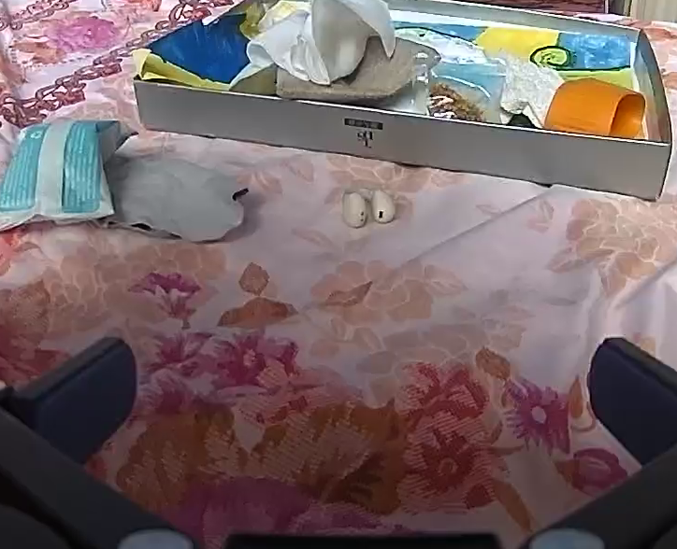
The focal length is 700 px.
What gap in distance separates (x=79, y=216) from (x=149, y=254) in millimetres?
48

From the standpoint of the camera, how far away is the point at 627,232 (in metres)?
0.363

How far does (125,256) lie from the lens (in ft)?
1.144

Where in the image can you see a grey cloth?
(179,198)

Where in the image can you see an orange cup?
(595, 109)

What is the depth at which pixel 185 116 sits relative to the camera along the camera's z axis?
0.450 meters

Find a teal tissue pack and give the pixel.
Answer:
[58,176]

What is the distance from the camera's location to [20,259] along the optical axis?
343 mm

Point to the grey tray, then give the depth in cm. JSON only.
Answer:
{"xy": [399, 145], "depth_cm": 41.8}

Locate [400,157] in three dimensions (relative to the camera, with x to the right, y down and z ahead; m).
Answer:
(0.038, -0.072, 0.421)

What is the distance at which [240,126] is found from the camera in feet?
1.449

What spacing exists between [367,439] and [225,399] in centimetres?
5.8

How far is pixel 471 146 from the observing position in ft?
1.325

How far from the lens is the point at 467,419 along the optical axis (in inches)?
10.56

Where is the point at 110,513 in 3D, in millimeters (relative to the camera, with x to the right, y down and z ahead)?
(-24, 25, 67)

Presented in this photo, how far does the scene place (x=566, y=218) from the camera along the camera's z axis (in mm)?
374
